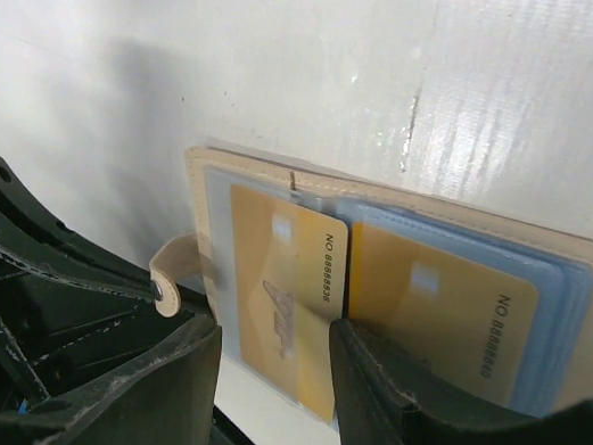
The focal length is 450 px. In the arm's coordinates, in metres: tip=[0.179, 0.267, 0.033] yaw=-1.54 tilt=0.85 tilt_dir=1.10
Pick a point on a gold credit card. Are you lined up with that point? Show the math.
Gold credit card: at (289, 245)
Going straight down, the gripper lands at: (310, 305)
Gap right in the picture ≈ -0.011 m
Gap up in the picture ≈ 0.020 m
Picture right, in the arm's axes = (cos(yaw), sin(yaw)) = (cos(-1.54), sin(-1.54)) = (0.031, -1.000)
Picture up, in the arm's axes = (-sin(yaw), cos(yaw)) = (1.000, 0.031)
Move = gap right × picture right + gap up × picture up = -0.011 × (0.031, -1.000) + 0.020 × (1.000, 0.031) = (0.020, 0.012) m
Target = tip + move = (0.179, 0.267) + (0.020, 0.012) = (0.199, 0.279) m
Distance to move = √(0.020² + 0.012²) = 0.023 m
Lined up (within 0.02 m)? 0.023 ≥ 0.02, so no
